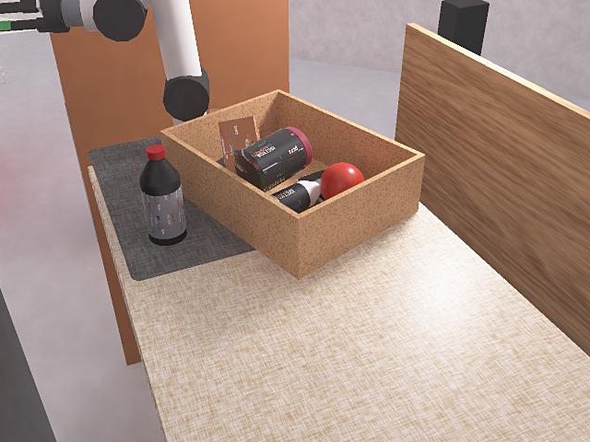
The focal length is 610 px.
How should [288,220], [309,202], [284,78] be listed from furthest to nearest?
1. [284,78]
2. [309,202]
3. [288,220]

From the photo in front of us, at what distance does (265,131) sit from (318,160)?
14.0cm

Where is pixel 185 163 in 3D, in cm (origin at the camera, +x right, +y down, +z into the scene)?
(-20.4, -10.8, 113.5)

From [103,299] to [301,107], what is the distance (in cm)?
137.0

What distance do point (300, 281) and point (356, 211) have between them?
0.149 metres

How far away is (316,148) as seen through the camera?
50.92 inches

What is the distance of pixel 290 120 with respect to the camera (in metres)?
1.323

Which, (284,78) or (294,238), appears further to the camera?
(284,78)

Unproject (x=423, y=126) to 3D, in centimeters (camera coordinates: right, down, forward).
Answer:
(30.7, -22.6, 147.0)

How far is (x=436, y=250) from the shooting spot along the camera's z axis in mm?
1054

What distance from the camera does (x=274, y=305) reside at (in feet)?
3.085

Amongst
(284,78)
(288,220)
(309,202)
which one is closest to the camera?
(288,220)

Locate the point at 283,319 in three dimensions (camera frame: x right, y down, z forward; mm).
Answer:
(-17, 148, 914)

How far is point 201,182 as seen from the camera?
3.664ft

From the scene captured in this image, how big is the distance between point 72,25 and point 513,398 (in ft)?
3.255

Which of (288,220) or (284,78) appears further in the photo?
(284,78)

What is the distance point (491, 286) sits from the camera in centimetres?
97.6

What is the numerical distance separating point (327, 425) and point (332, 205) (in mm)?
345

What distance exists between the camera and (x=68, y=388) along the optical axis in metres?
1.950

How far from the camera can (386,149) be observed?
113.7cm

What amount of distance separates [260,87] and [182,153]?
2.001 feet

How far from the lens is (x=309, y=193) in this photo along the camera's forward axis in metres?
1.123
